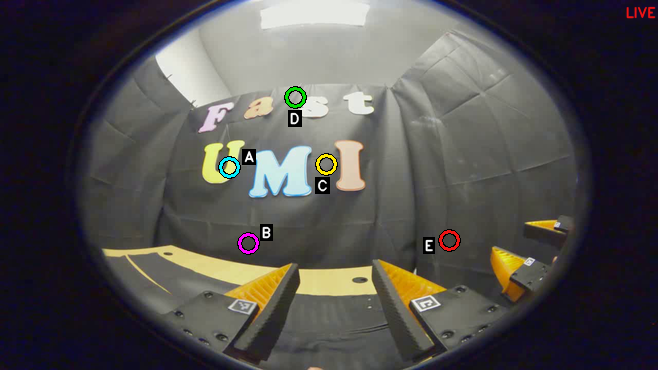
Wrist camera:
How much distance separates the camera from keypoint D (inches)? 33.2
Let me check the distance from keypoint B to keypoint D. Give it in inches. 38.5
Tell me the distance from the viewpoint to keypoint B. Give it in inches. 29.4
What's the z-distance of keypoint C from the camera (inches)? 29.6
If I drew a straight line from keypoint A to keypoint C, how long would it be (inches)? 22.3
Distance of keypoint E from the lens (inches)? 21.4
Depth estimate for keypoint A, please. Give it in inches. 32.1
